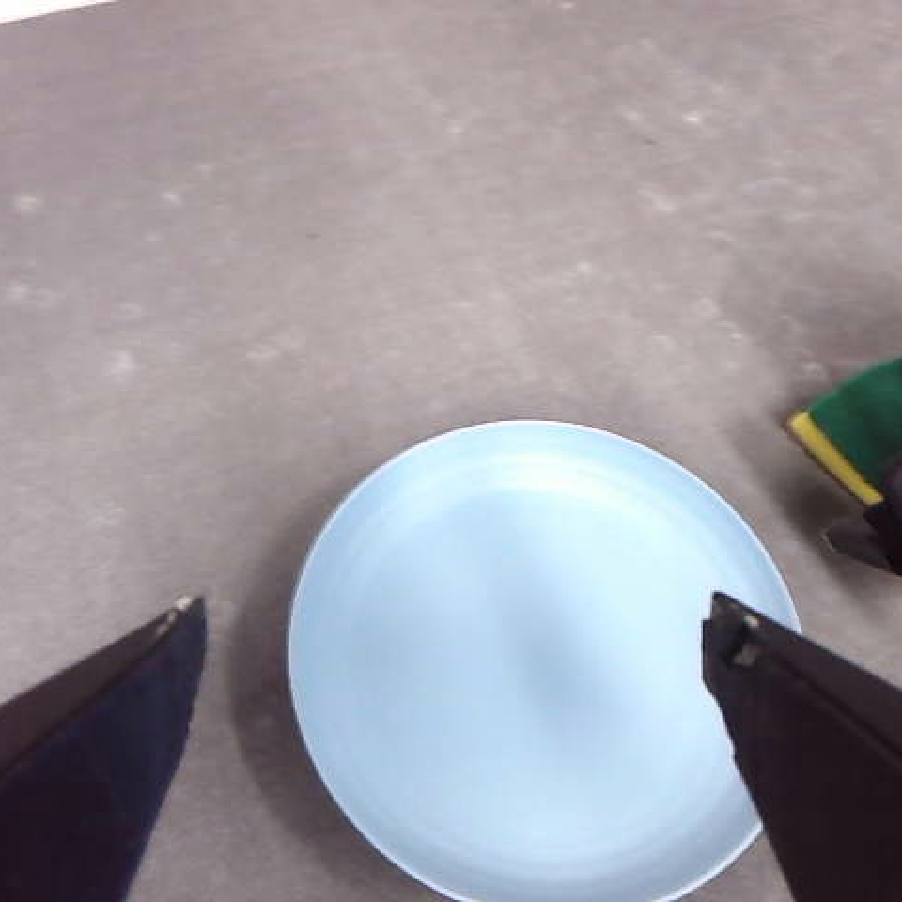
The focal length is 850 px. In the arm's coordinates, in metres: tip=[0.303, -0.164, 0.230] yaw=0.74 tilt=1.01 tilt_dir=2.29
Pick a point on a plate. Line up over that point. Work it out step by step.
Plate: at (510, 722)
Where the gripper would land: (447, 888)
Offset right in the image ≈ 0.025 m
Offset up in the image ≈ 0.060 m
Image right, in the arm's axes = (cos(yaw), sin(yaw)) = (cos(0.74), sin(0.74)) = (0.738, 0.674)
Image up, in the arm's axes = (-sin(yaw), cos(yaw)) = (-0.674, 0.738)
Move = offset right * image right + offset up * image up = 0.025 * (0.738, 0.674) + 0.060 * (-0.674, 0.738) = (-0.022, 0.061) m
Target = tip + move = (0.303, -0.164) + (-0.022, 0.061) = (0.281, -0.103) m
Length of the move = sqrt((-0.022)^2 + 0.061^2) = 0.065 m
Lined up to begin with (within 0.02 m)? 0.065 >= 0.02, so no
